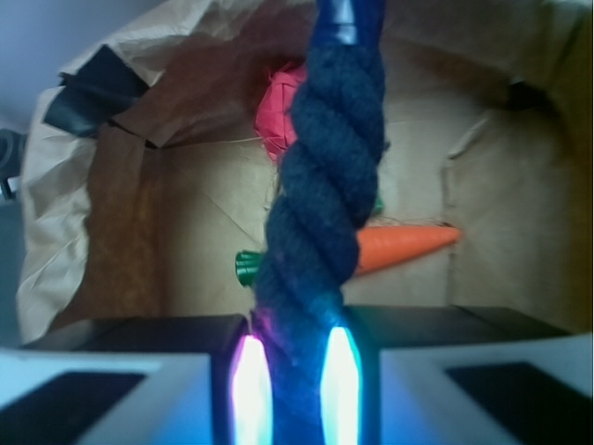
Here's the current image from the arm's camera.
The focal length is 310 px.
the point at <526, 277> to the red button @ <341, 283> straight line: not found
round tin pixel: not visible
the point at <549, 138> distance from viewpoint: 16.2 cm
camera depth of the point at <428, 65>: 17.3 cm
